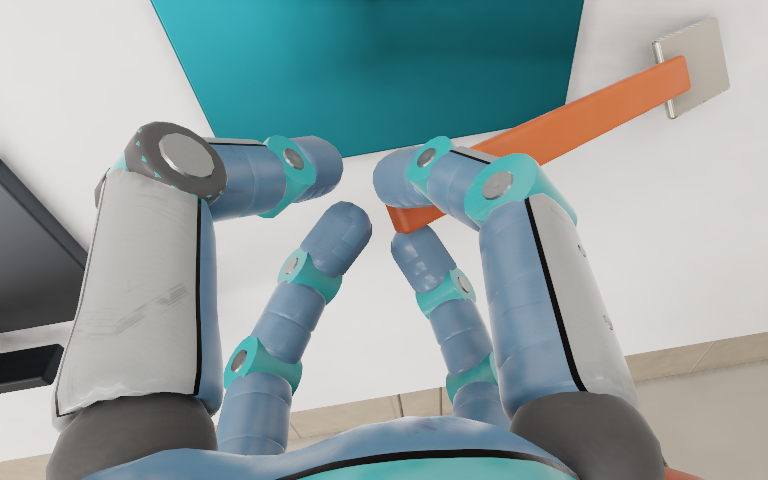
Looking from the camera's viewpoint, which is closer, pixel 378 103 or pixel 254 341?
pixel 254 341

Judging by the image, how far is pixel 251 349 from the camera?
0.108 metres

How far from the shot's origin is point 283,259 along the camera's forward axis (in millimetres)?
291

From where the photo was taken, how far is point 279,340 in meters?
0.109

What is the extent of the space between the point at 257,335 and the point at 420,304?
0.157ft

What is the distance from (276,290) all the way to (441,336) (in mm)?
48

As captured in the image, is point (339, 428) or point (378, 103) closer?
point (378, 103)

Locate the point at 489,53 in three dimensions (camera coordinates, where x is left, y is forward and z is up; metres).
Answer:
(-0.049, 0.197, 0.087)

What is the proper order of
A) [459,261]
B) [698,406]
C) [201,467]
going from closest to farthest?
1. [201,467]
2. [459,261]
3. [698,406]

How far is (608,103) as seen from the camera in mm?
164

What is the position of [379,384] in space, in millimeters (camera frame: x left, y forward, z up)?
(5, 434, -147)

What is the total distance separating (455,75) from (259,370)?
6.36 inches

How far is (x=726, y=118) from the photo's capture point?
25.0 centimetres

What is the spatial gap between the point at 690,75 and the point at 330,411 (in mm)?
2476

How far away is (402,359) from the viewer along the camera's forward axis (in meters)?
0.404

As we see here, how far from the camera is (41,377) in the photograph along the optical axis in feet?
0.949

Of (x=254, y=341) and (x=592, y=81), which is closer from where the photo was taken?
(x=254, y=341)

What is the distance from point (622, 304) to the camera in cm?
38.0

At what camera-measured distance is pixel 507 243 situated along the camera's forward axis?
2.53 inches

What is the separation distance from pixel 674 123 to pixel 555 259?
0.821 feet

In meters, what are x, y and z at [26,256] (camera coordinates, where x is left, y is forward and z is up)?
(0.209, 0.249, -0.010)

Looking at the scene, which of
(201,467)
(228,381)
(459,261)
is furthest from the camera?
(459,261)

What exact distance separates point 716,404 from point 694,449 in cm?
32.8
